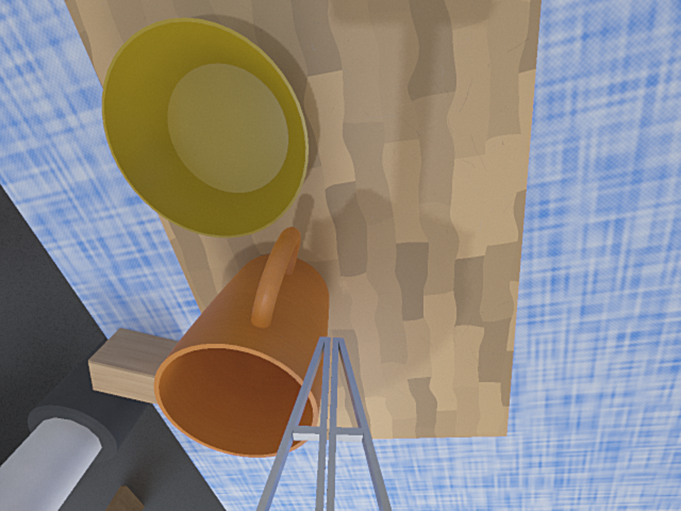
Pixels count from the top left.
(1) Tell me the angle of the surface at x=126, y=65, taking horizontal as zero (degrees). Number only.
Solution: 66
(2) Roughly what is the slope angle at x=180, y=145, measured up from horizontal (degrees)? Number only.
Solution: 1
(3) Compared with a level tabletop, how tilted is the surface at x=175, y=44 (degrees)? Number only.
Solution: 62
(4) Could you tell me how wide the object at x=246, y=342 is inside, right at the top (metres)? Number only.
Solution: 0.080
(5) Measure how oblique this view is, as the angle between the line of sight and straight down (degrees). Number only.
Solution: 29
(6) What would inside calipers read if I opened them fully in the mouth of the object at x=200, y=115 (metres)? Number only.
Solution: 0.105
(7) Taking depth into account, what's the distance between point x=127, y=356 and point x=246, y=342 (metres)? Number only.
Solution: 0.176
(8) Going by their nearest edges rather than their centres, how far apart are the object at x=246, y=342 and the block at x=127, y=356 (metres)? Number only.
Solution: 0.065
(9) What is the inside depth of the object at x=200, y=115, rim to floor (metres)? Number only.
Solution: 0.031
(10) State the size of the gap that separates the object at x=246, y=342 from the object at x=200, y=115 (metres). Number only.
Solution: 0.007
